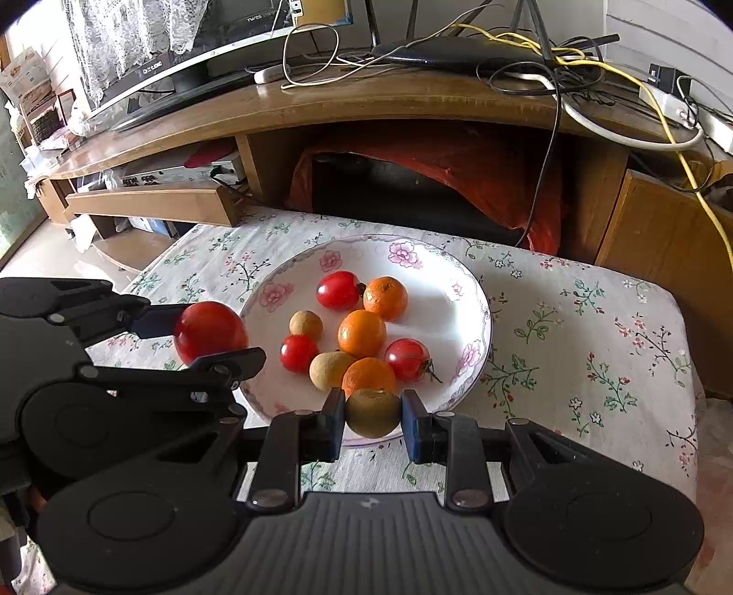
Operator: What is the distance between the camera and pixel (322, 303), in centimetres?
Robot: Around 26.7 cm.
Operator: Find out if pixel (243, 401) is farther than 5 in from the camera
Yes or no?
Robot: yes
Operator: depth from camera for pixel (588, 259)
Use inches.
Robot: Approximately 14.1 in.
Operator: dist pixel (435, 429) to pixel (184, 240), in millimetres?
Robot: That's roughly 408 mm.
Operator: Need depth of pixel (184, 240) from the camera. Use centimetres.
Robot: Maybe 38.6 cm.
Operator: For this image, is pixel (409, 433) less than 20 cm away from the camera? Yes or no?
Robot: yes
